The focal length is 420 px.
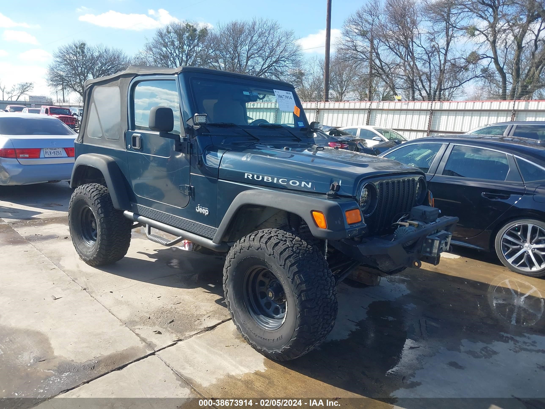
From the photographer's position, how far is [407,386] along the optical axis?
2.78m

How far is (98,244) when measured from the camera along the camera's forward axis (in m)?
4.35

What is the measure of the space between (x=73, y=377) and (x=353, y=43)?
34077 millimetres

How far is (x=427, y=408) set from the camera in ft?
8.45

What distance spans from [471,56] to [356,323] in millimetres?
30542

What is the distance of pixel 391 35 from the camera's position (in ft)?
104

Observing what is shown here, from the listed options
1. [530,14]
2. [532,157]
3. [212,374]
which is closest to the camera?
[212,374]

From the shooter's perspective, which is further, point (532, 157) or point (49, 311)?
point (532, 157)

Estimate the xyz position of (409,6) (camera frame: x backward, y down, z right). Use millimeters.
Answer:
(-30641, -14590, 10072)

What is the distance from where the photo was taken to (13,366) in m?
2.83

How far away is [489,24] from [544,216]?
2847cm

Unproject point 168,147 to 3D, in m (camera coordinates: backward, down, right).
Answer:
(-3.69, -0.51, -0.92)

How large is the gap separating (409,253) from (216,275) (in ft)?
7.53

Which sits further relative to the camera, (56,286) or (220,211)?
(56,286)

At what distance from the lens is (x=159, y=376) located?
278 centimetres

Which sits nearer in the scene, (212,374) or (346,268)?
(212,374)

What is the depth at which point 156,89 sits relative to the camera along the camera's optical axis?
12.7ft

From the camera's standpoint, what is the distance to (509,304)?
13.5 feet

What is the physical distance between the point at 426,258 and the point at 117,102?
11.0ft

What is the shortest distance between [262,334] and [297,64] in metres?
35.7

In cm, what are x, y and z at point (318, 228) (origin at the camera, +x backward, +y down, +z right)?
(-266, 15, 29)

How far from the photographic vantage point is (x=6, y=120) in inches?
312

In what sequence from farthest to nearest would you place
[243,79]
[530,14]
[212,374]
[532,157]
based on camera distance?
1. [530,14]
2. [532,157]
3. [243,79]
4. [212,374]
